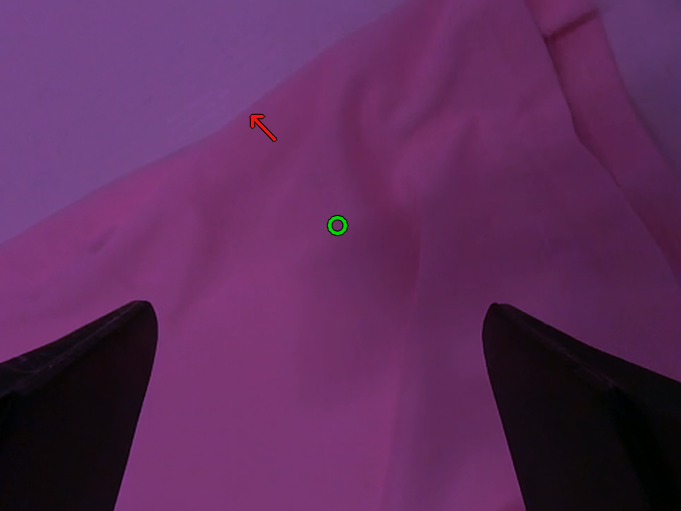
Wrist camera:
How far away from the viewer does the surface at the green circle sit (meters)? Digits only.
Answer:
0.223
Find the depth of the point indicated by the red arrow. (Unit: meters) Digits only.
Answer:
0.229
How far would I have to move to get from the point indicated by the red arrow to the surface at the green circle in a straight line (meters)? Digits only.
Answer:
0.058
